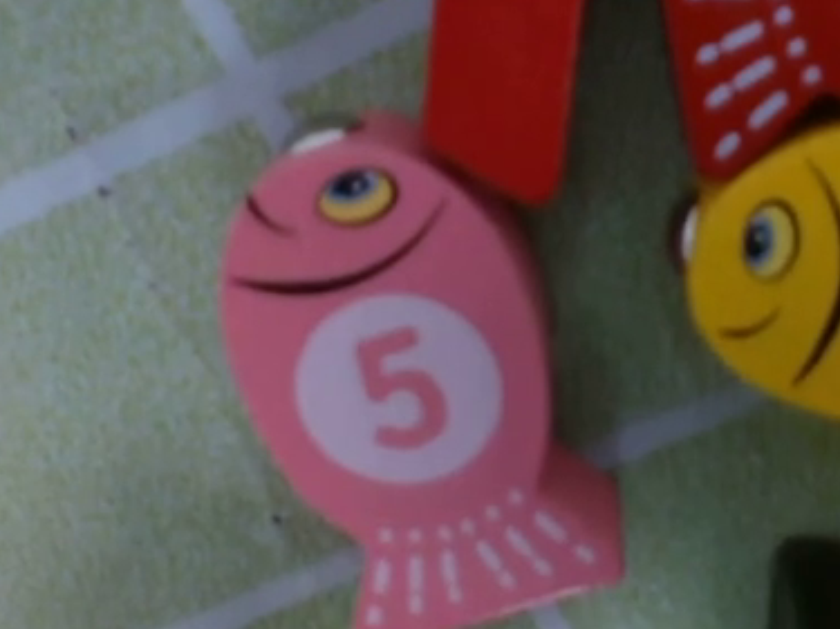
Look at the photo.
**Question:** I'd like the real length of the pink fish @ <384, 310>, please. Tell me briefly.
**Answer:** Approximately 0.038 m.

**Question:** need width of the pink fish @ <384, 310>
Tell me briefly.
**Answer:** It's about 0.021 m across.

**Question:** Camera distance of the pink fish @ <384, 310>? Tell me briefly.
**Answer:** That's 0.091 m.

